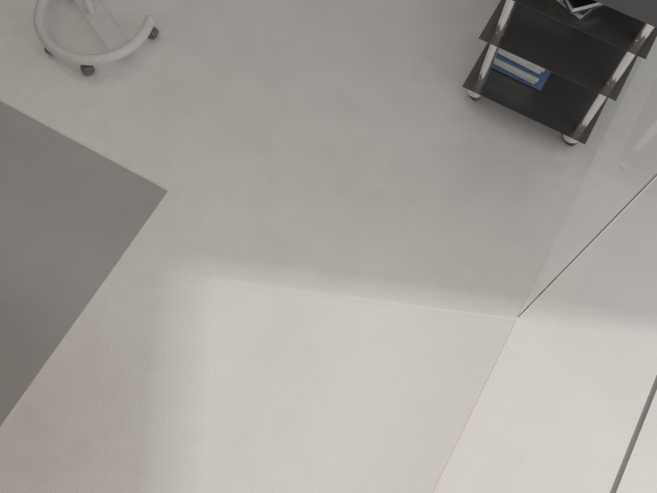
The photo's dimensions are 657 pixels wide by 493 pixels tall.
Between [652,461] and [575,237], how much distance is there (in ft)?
5.48

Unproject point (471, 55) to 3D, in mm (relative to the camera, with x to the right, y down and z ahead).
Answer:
(655, -877, 3300)

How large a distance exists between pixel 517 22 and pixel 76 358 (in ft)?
7.07

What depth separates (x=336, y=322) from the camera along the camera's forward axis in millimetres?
2818

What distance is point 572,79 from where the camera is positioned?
8.92 ft

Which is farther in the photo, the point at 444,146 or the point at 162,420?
the point at 444,146

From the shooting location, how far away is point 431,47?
3.31 m

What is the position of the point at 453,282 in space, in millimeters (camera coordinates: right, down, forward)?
(507, 145, 2891)

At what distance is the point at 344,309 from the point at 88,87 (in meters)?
1.53

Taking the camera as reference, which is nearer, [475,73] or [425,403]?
[425,403]

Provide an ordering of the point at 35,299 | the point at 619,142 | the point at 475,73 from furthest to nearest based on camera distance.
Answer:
the point at 475,73 > the point at 35,299 > the point at 619,142

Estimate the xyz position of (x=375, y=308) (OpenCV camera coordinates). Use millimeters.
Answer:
(188, 249, 2842)

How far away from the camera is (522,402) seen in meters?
1.83

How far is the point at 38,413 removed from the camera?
2.66 metres

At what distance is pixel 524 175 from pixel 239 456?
1657 mm

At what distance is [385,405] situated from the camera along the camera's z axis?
8.86 ft

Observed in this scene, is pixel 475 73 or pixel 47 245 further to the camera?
pixel 475 73

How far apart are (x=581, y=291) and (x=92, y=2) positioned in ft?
8.27

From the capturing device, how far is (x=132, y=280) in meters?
2.87

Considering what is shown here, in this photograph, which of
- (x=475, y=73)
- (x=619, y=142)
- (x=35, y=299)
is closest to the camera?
(x=619, y=142)

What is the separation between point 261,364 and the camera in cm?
275

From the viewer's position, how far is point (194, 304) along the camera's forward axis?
9.30ft

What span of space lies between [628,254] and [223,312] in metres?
1.68
